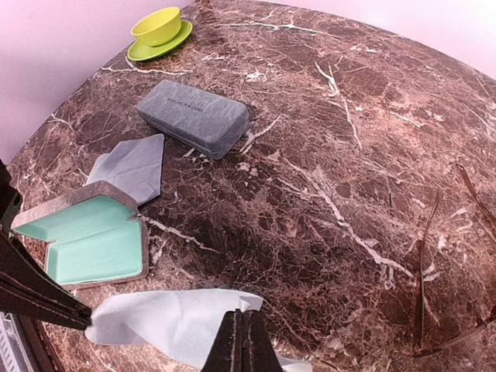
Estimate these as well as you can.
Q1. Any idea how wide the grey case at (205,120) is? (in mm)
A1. It measures about 70 mm.

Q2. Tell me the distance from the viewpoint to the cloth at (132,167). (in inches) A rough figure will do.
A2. 13 in or so.

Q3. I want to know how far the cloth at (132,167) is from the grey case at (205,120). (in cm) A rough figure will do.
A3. roughly 12 cm

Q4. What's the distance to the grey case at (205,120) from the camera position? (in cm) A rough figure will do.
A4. Looks like 29 cm.

